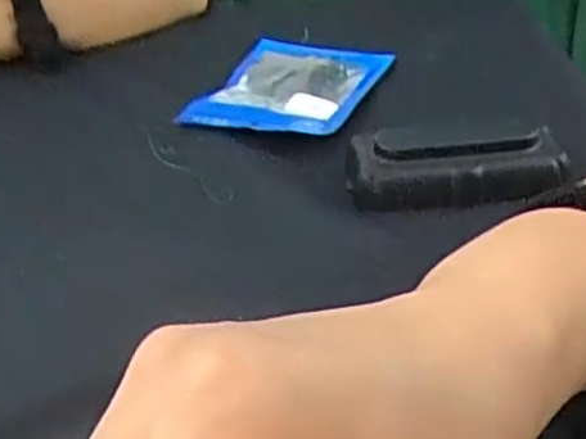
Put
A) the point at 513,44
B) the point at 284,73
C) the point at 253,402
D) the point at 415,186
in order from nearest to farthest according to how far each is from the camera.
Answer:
the point at 253,402
the point at 415,186
the point at 284,73
the point at 513,44

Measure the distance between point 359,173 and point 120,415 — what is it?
0.957 ft

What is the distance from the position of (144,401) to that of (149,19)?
65.1 cm

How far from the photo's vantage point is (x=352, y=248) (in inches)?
17.22

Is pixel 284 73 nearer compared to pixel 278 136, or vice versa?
pixel 278 136

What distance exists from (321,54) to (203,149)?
0.15 meters

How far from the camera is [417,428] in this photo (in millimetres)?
154

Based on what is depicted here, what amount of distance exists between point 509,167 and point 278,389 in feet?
0.95

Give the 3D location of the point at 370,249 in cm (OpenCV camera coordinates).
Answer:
(4.2, 1.6, 43.5)

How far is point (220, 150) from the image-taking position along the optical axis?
0.45 m

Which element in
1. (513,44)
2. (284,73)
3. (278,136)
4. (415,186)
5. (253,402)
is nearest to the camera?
(253,402)

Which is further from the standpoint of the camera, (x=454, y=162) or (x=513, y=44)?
(x=513, y=44)

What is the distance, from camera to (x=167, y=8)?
27.22 inches

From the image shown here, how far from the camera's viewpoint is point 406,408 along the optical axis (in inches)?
6.08

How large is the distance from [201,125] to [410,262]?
149mm

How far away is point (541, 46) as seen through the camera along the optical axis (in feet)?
2.08

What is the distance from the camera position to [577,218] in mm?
229

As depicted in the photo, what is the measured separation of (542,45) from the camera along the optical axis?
633 mm

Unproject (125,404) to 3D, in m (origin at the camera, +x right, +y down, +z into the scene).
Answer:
(-0.028, 0.032, 0.137)

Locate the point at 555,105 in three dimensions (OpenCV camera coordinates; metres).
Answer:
(0.254, -0.110, 0.766)

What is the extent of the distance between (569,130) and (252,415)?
74.6 centimetres

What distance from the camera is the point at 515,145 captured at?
1.321 feet

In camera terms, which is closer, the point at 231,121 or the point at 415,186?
the point at 415,186
